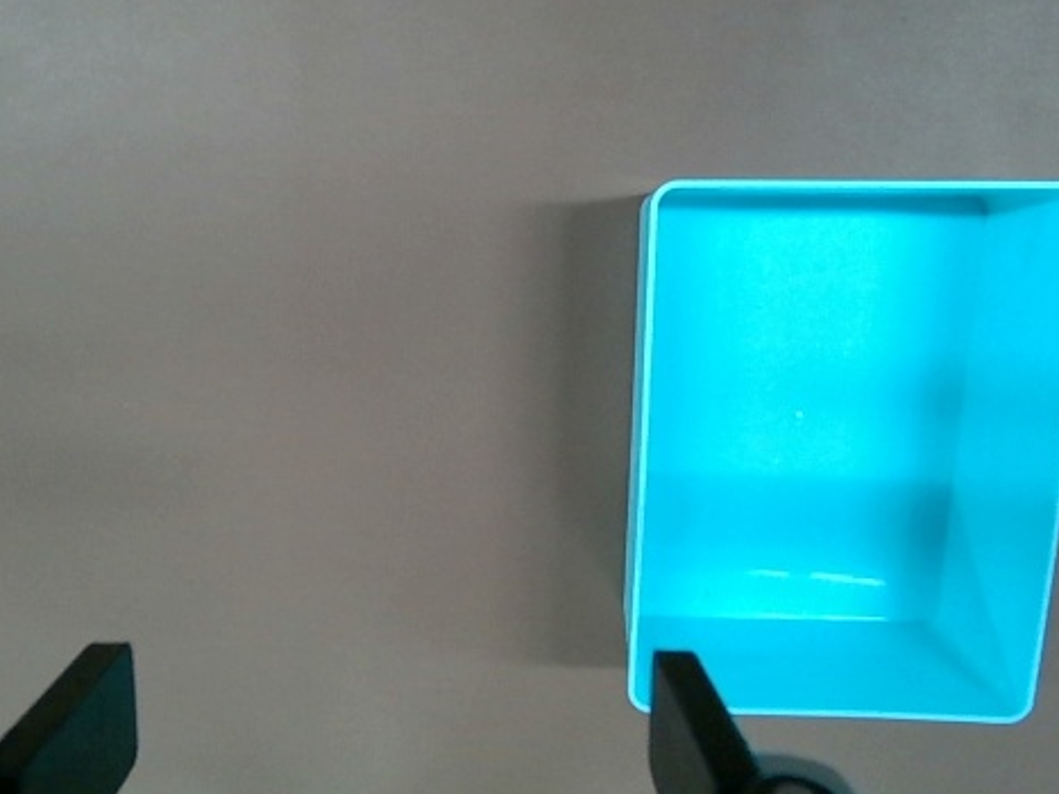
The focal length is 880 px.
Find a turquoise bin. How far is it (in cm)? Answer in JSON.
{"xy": [858, 352], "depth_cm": 54.8}
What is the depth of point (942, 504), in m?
0.565
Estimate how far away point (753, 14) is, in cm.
51.0
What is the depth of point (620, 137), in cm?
52.7
